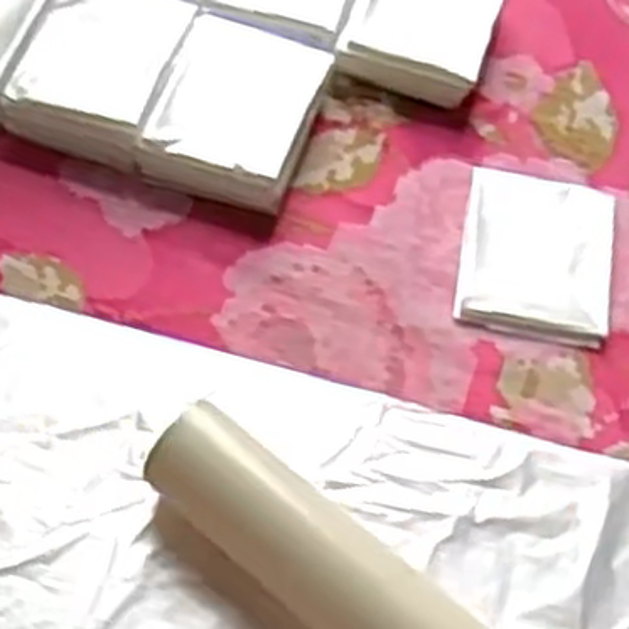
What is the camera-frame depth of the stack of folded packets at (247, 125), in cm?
52.3
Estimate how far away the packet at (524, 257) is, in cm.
49.8
